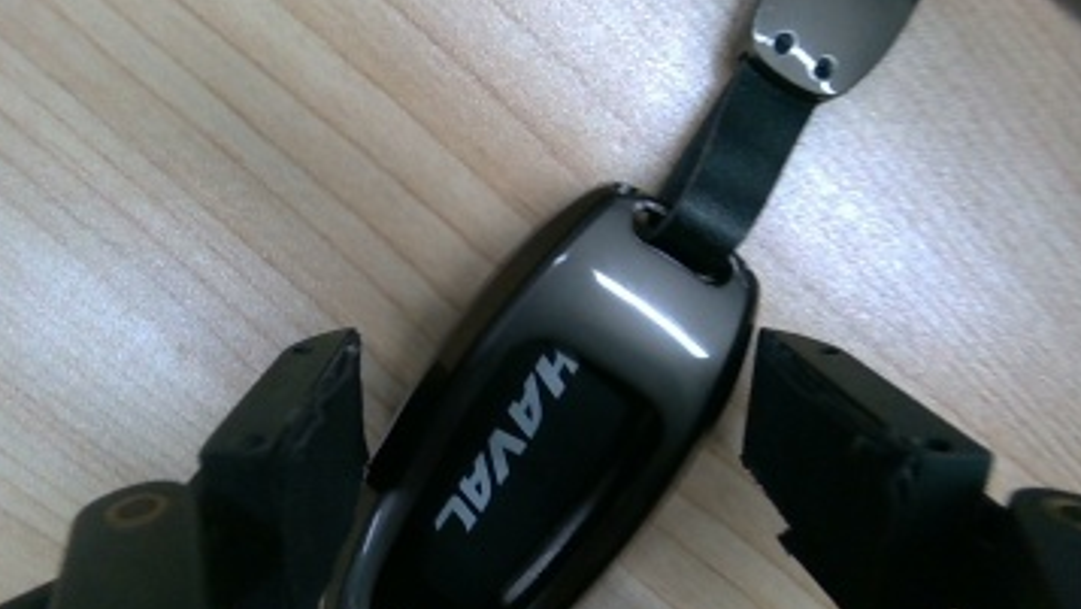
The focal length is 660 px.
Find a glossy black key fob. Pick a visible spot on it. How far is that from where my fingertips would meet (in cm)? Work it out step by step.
Where the fingertips would meet: at (550, 374), depth ≈ 11.2 cm
Glossy black key fob: at (567, 398), depth ≈ 10.1 cm
Forward = object depth − fingertip depth = 10.1 − 11.2 = -1.1 cm
Right of the fingertips ≈ 0.2 cm
Down from the fingertips ≈ 0.3 cm
Total distance = √(forward² + right² + down²) = √((-1.1)² + 0.2² + 0.3²) = 1.2 cm
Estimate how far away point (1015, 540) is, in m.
0.059
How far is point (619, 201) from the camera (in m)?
0.096
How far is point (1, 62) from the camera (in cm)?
10.6
